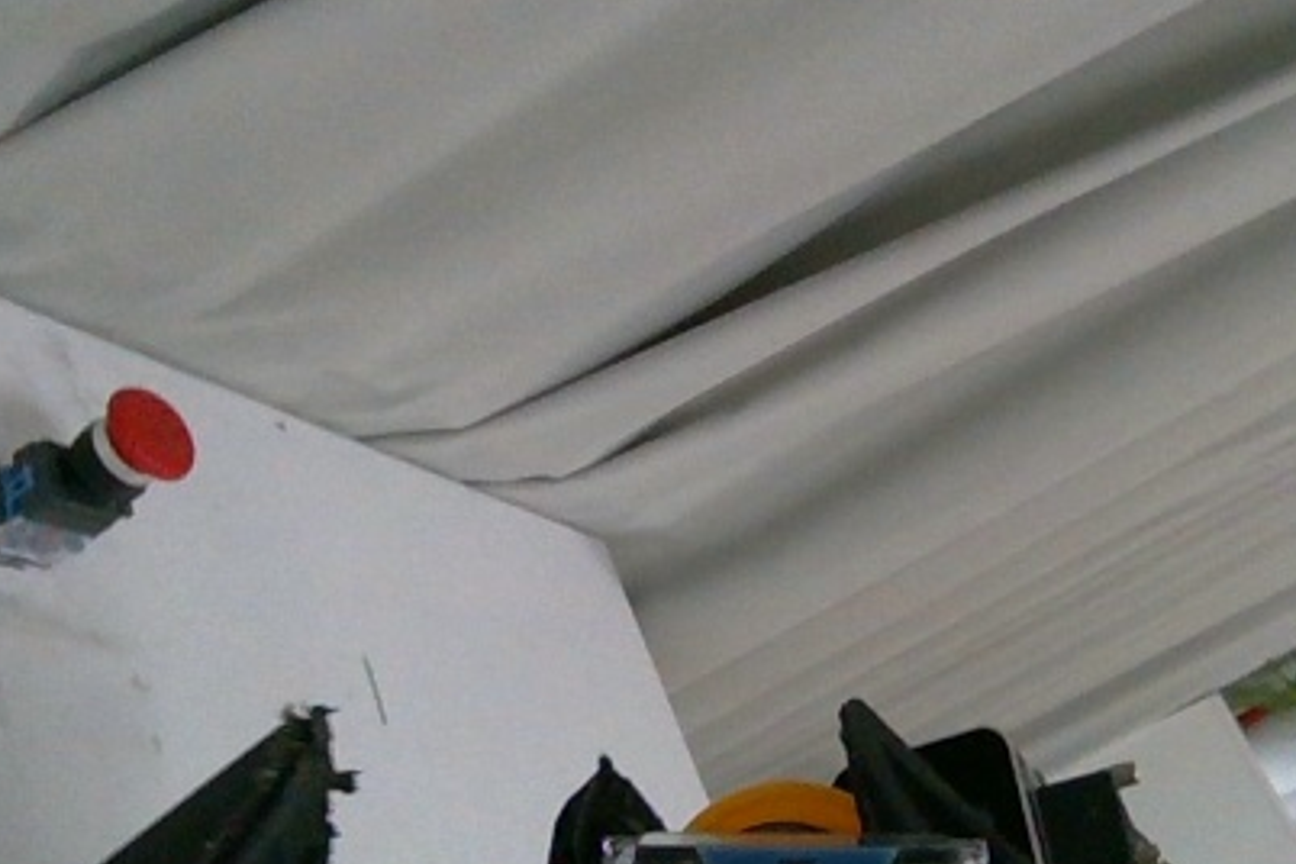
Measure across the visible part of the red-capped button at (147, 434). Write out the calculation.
True size ~ 3.7 cm
Endpoints: (111, 398), (186, 473)
Size in pixels = sqrt((186 - 111)**2 + (473 - 398)**2) = 106 px
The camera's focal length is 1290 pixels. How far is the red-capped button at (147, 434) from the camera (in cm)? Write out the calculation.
Depth = focal length * true size / size in pixels = 1290 * 3.7 / 106 = 45.0 cm
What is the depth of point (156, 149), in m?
0.47
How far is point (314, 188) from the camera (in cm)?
51.6
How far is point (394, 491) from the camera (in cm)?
75.8
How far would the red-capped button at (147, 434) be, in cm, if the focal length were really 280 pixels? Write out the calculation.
Depth = focal length * true size / size in pixels = 280 * 3.7 / 106 = 9.8 cm
